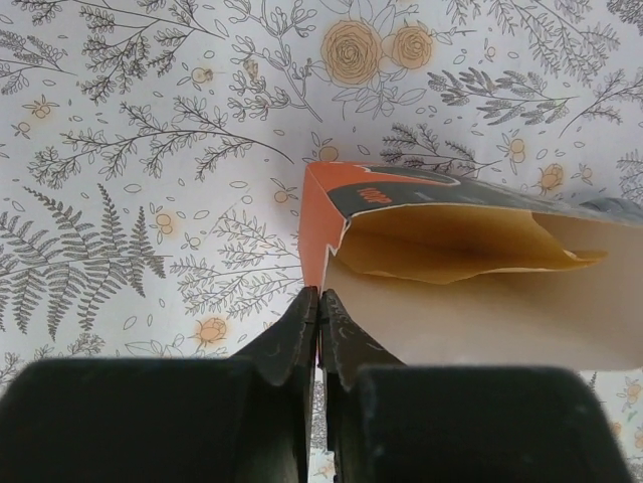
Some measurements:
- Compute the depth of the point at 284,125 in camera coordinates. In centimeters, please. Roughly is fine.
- Depth: 25cm.
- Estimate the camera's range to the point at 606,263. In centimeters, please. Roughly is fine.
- Somewhere near 16cm.
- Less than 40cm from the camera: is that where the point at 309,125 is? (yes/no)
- yes
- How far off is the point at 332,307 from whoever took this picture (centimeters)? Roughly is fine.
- The depth is 12cm.
